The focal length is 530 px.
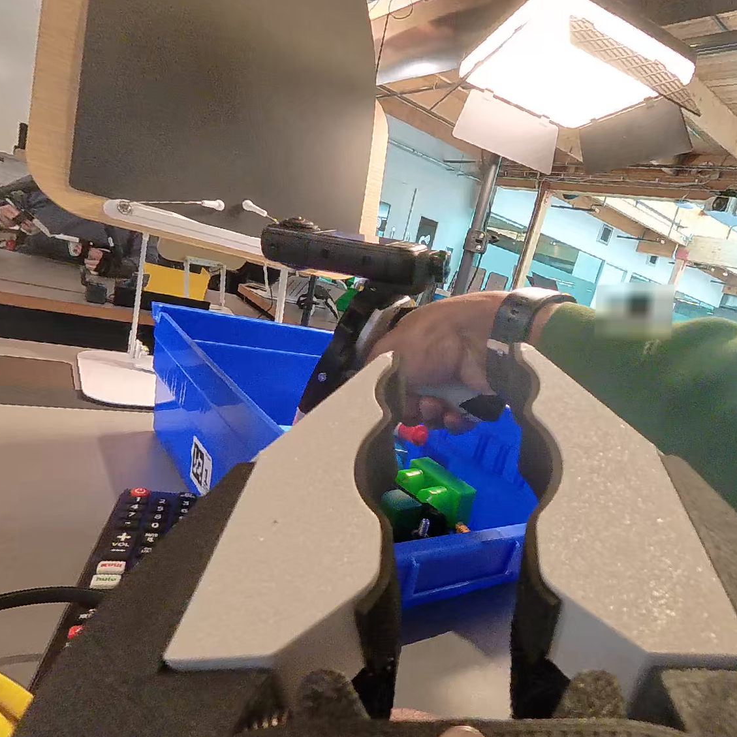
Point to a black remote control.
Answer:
[142,533]

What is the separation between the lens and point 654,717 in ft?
0.177

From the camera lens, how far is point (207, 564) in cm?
7.8

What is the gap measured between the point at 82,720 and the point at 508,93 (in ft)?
2.887

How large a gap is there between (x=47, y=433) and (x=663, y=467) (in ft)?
1.439

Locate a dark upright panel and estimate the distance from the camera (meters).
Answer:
[220, 51], 0.619 meters

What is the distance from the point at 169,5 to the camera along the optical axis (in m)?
0.601

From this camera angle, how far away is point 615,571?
66mm

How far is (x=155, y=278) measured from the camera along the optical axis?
76.47 inches

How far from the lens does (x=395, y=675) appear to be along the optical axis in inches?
9.29

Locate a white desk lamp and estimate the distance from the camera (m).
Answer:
(117, 380), 0.552 m

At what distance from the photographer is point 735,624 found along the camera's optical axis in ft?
0.185

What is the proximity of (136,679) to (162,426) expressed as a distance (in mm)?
396

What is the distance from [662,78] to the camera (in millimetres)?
553

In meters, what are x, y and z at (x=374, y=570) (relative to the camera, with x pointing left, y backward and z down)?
(-0.002, -0.072, 0.029)

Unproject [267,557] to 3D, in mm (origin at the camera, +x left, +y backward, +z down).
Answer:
(13, -77, 28)

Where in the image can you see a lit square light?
[572, 58]
